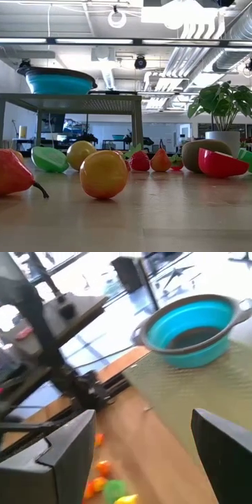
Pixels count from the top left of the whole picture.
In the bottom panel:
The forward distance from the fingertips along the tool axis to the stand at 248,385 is 26.2 cm.
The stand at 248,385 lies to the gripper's right.
